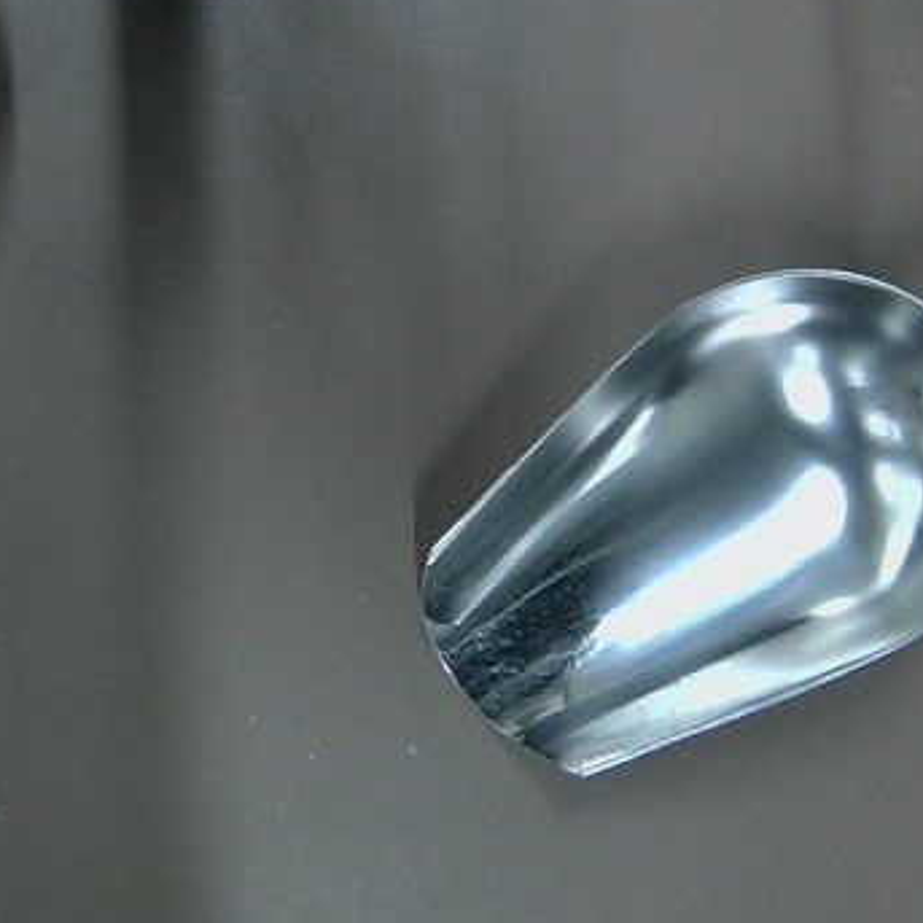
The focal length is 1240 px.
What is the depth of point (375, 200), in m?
0.341
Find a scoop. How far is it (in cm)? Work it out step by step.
Pixel: (714, 526)
Edge pixels: (737, 280), (910, 642)
Span in the image = √((910 − 737)² + (642 − 280)²) = 401 px
Physical span ≈ 9.8 cm
Depth = focal length × physical span ÷ span in the image = 1240 × 9.8 ÷ 401 = 30.3 cm
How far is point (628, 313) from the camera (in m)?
0.340
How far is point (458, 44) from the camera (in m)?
0.343
